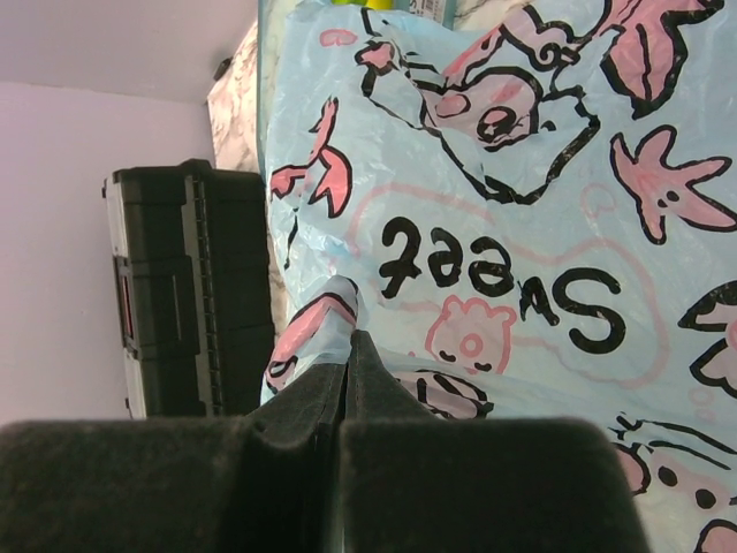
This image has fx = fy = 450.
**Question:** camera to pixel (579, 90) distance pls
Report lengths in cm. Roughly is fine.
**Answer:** 27 centimeters

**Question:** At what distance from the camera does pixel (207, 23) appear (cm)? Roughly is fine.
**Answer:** 70 centimeters

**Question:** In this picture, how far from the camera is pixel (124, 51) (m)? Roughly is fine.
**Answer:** 0.73 meters

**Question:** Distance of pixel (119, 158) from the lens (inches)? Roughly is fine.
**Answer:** 34 inches

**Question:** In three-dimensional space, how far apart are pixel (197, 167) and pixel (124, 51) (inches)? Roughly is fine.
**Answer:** 11 inches

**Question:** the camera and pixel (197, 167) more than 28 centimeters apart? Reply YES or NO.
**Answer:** YES

